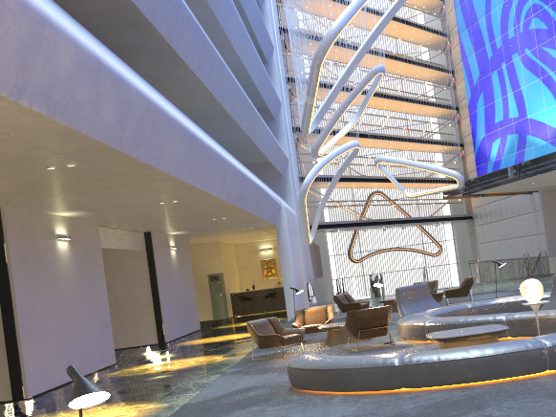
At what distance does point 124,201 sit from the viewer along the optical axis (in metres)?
17.2

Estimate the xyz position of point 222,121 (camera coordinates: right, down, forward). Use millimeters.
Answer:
(-1773, -2769, 27759)

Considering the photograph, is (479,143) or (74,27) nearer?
(74,27)

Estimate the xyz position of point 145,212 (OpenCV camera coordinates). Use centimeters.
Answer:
(-308, 11, 2022)

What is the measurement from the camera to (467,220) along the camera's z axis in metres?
58.1

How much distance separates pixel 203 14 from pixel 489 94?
1787cm

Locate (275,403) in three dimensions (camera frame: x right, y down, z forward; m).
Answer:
(-0.03, 2.43, 10.53)

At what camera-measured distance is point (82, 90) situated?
942cm

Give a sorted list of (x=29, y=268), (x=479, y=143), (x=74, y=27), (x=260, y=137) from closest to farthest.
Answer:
(x=74, y=27)
(x=29, y=268)
(x=260, y=137)
(x=479, y=143)

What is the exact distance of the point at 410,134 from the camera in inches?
2107

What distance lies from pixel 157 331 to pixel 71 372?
22494 millimetres

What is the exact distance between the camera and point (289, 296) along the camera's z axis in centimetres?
3112

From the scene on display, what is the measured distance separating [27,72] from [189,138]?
22.0ft

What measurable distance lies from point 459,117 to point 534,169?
26.6m

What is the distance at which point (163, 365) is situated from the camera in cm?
1825

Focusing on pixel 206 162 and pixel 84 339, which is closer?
pixel 206 162

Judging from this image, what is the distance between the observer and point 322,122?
151ft

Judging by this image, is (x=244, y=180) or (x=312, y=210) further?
(x=312, y=210)

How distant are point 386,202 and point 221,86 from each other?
30.4 metres

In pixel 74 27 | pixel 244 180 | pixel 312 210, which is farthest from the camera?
pixel 312 210

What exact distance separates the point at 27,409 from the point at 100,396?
10659mm

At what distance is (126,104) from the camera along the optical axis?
11.0m

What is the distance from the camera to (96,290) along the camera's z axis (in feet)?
65.7
